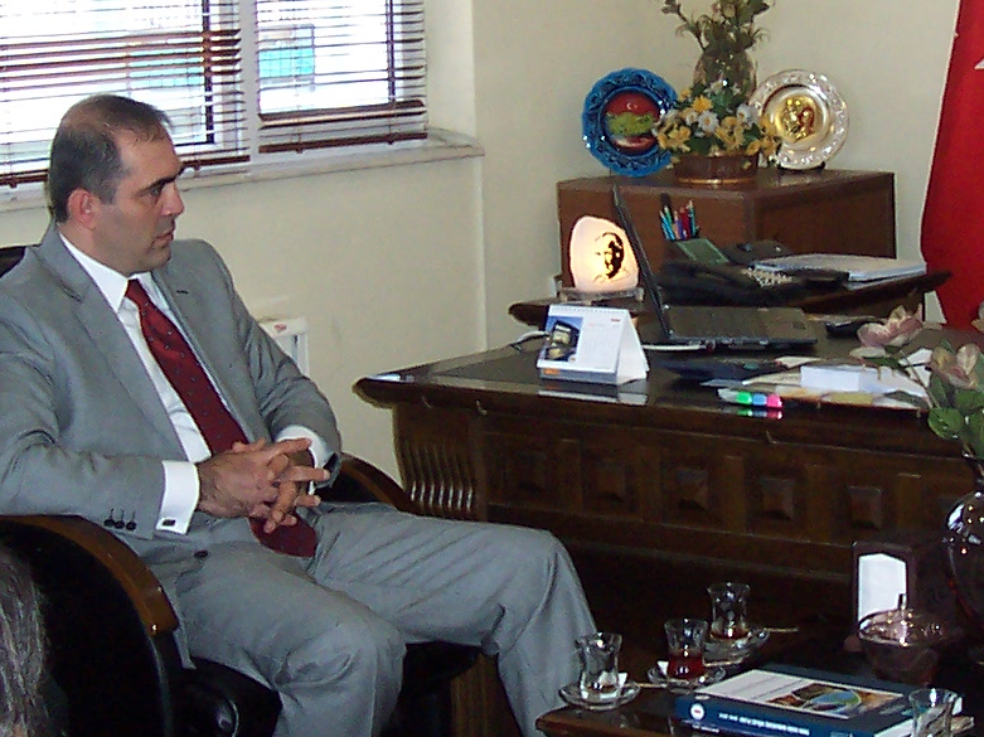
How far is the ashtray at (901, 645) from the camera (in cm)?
369.5
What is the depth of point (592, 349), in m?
4.48
